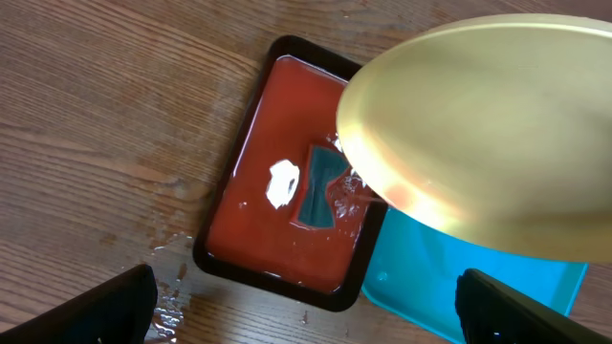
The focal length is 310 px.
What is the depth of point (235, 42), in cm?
36.4
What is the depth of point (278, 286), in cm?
35.6
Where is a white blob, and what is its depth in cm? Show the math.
Position in the image: (284, 182)
Opposite edges: (278, 208), (287, 160)
Span in pixels = √((287 − 278)² + (208 − 160)²) = 49 px
Actual span ≈ 5.7 cm
Distance from the camera = focal length × actual span ÷ span in pixels = 310 × 5.7 ÷ 49 = 36.1 cm
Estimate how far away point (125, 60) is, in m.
0.343
